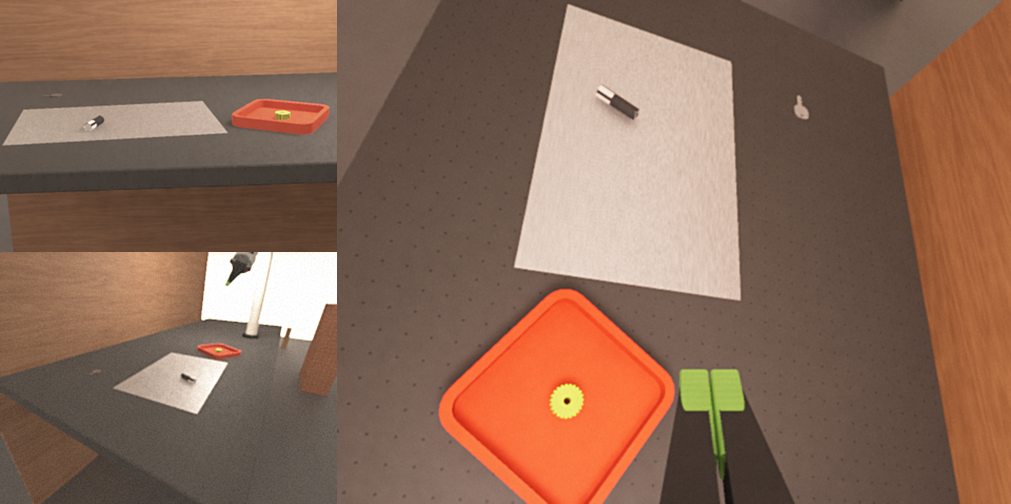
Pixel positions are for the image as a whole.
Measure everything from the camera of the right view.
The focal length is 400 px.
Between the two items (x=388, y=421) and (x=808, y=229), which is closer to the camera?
(x=388, y=421)

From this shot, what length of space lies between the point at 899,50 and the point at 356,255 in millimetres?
2460

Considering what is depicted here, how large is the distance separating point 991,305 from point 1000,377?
88mm

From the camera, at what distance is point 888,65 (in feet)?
6.428

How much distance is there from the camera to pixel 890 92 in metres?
1.872

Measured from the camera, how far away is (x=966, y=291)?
552 mm

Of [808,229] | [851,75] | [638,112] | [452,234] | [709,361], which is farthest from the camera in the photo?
[851,75]

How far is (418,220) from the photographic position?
1.123 feet

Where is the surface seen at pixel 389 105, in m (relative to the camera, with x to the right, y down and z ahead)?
(-0.261, -0.135, 0.371)

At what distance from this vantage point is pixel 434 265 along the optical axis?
1.095ft

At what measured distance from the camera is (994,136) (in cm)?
56.7

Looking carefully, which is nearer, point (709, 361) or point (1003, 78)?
point (709, 361)

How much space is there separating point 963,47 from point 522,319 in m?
0.778

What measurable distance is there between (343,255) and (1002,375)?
2.266 ft

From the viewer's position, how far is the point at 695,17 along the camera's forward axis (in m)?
0.577

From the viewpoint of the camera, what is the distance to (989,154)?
1.863 feet

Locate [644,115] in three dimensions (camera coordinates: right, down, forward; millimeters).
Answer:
(-34, -162, 475)

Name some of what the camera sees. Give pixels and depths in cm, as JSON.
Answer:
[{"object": "gear", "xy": [559, 403], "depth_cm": 31.6}, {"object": "key", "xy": [800, 110], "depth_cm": 57.9}, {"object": "battery", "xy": [617, 102], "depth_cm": 45.2}, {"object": "tray", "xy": [524, 417], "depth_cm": 31.3}]
